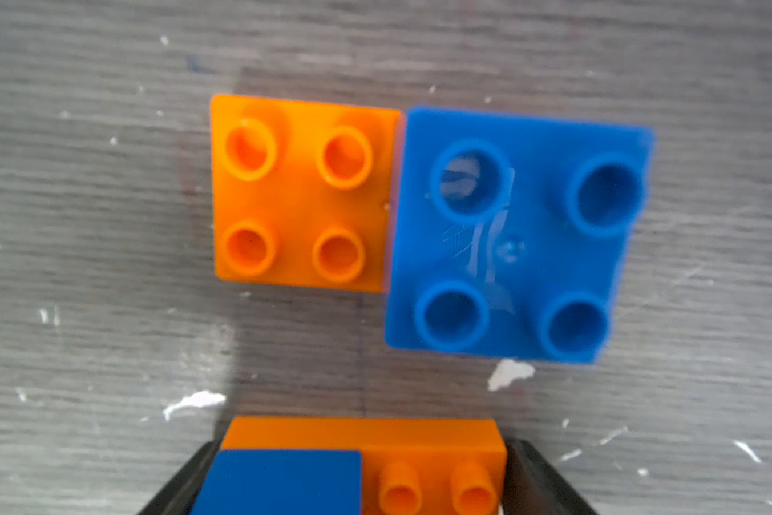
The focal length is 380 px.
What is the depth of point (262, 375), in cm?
8.9
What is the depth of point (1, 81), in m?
0.07
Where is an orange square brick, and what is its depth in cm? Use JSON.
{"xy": [299, 157], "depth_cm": 6.3}
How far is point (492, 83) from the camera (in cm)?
7.2
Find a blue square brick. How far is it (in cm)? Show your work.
Position in the image: (269, 495)
Edge pixels: (198, 494), (361, 496)
Span in the image = √((361 - 198)² + (496 - 494)²) = 163 px
Physical span ≈ 3.1 cm
Depth = focal length · physical span / span in the image = 380 · 3.1 / 163 = 7.2 cm
